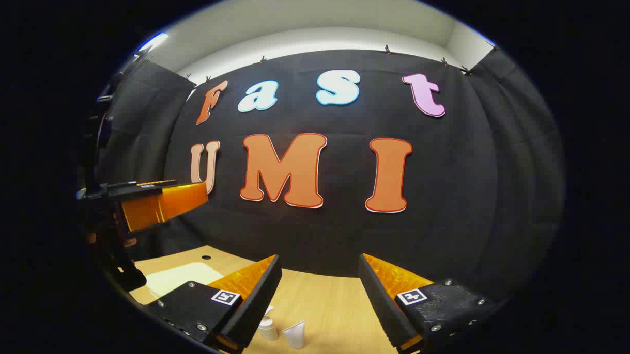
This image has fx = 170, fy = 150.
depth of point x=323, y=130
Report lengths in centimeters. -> about 60 centimeters
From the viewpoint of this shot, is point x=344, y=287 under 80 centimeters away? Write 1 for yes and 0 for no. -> 1
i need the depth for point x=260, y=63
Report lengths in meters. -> about 0.74 meters
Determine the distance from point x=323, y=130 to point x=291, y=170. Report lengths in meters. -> about 0.21 meters
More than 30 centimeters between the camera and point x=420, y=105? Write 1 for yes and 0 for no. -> 1
